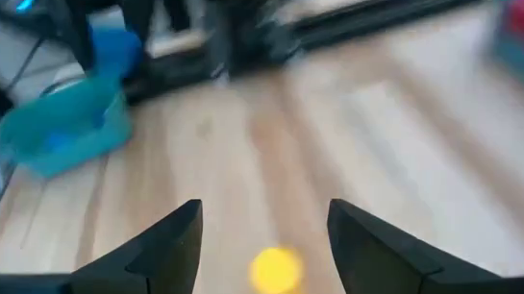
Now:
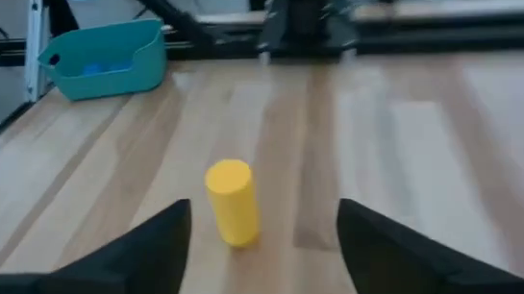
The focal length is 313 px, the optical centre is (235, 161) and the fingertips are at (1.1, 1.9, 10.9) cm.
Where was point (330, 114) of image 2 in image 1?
[306, 119]
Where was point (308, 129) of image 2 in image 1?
[294, 138]
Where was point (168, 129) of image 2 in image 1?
[167, 177]
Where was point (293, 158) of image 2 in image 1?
[296, 170]
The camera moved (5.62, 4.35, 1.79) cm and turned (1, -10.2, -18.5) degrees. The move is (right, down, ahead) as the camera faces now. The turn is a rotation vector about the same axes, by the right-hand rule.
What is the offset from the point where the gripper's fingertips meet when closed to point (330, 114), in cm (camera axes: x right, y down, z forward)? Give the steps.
In image 1: (306, 119)
Lens distortion: small
Corrected for the turn = (306, 119) rotated by (-1, 10.2, 18.5) degrees = (376, 158)
Disparity in x = 376 − 330 = 46 px
Pixels from centre = 376 − 235 = 141 px
Depth = (focal length × move right − pixels from centre × move ahead) / disparity = (313 × 5.62 − 141 × 1.79) / 46 = (1759.06 − 252.39) / 46 = 1506.67 / 46 = 32.8 cm
Right of the camera = (x − centre x) × depth / focal length = (330 − 235) × 32.8 / 313 = 10.0 cm
Down from the camera = (y − centre y) × depth / focal length = (114 − 161) × 32.8 / 313 = -4.9 cm
From the fingertips = (right, down, depth) − fingertips = (10.0, -4.9, 32.8) − (1.1, 1.9, 10.9) = (8.9, -6.8, 21.9) cm
If I closed now, would that point be between the fingertips? no
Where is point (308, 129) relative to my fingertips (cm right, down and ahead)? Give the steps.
In image 1: (294, 138)
Lens distortion: small
Corrected for the turn = (294, 138) rotated by (-1, 10.2, 18.5) degrees = (357, 173)
Disparity in x = 357 − 308 = 49 px
Pixels from centre = 357 − 235 = 122 px
Depth = (focal length × move right − pixels from centre × move ahead) / disparity = (313 × 5.62 − 122 × 1.79) / 49 = (1759.06 − 218.38) / 49 = 1540.68 / 49 = 31.4 cm
Right of the camera = (x − centre x) × depth / focal length = (308 − 235) × 31.4 / 313 = 7.3 cm
Down from the camera = (y − centre y) × depth / focal length = (129 − 161) × 31.4 / 313 = -3.2 cm
From the fingertips = (right, down, depth) − fingertips = (7.3, -3.2, 31.4) − (1.1, 1.9, 10.9) = (6.2, -5.1, 20.5) cm
If I closed now, would that point be between the fingertips? no
